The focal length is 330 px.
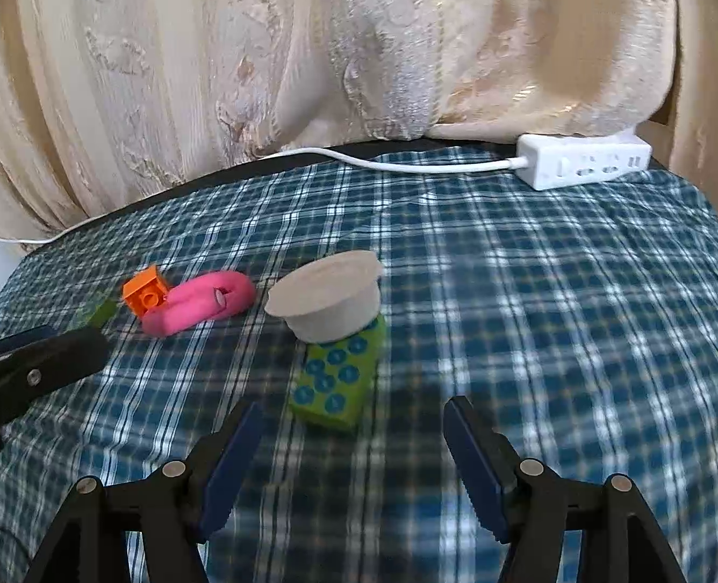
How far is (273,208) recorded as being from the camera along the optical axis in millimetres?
292

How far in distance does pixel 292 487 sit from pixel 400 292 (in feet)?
0.40

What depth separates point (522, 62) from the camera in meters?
0.25

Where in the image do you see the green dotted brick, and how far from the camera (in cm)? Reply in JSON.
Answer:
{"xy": [340, 375], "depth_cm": 14.5}

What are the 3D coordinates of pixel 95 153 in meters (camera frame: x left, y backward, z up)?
(0.374, -0.332, 0.206)

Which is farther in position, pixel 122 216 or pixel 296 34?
pixel 122 216

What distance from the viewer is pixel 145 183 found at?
0.40 metres

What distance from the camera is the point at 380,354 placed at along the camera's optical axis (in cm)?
16.5

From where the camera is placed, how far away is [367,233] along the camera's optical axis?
23.7 centimetres

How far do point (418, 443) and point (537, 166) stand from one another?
0.24m

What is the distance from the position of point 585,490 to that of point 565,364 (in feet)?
0.30

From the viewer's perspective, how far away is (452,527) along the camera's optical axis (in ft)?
0.33

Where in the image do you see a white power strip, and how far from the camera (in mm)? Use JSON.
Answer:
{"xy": [587, 166], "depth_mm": 240}

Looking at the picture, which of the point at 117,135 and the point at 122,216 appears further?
the point at 122,216

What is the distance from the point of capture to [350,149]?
0.34 m

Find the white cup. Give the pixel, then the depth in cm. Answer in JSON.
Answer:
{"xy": [329, 295], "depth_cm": 15.2}

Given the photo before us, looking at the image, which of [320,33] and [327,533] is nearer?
[327,533]

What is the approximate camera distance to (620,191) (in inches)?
9.51

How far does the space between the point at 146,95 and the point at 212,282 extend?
29.9 cm

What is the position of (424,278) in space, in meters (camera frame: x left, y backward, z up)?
(-0.039, -0.198, 0.008)
